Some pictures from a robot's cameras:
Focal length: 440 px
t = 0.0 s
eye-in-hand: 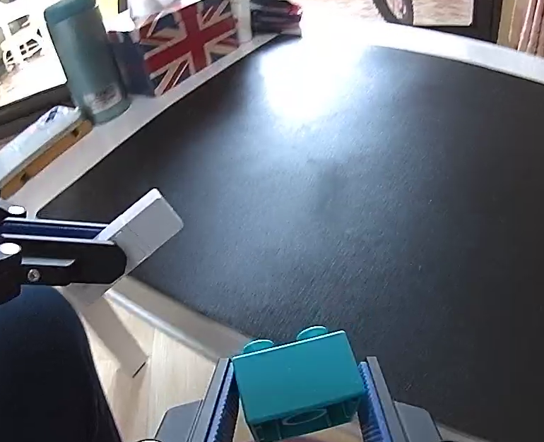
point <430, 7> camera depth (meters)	1.970
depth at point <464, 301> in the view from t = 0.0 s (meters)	0.245
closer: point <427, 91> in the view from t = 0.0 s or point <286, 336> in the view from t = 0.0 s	point <286, 336> in the view from t = 0.0 s
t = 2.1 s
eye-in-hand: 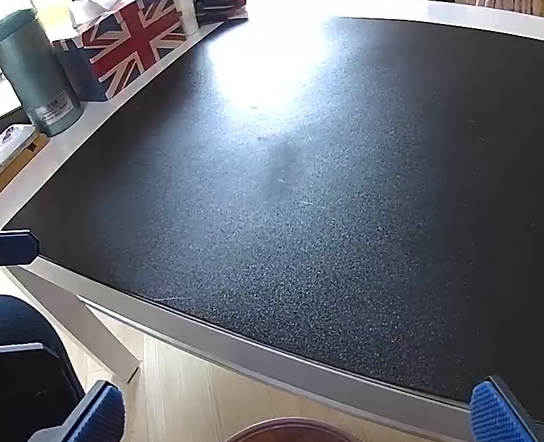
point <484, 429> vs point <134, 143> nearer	point <484, 429>
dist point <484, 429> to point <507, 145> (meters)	0.262
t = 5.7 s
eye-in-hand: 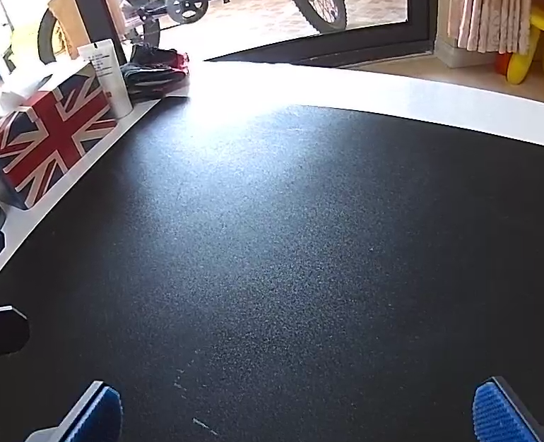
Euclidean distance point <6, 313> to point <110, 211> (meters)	0.274
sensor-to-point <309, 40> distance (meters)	1.406
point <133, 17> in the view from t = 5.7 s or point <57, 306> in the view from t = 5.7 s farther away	point <133, 17> in the view from t = 5.7 s
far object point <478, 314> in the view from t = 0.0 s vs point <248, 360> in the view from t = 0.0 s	point <478, 314> in the view from t = 0.0 s
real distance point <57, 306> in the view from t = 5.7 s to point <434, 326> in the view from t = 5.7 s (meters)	0.292
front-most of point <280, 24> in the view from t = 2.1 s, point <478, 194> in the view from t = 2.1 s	point <478, 194> in the view from t = 2.1 s
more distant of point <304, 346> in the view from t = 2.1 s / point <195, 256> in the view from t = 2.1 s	point <195, 256> in the view from t = 2.1 s
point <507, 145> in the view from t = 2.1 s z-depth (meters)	0.295
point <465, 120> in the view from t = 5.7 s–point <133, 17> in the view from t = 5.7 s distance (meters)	1.433
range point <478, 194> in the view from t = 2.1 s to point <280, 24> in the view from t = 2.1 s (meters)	0.396
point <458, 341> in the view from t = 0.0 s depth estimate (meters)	0.226
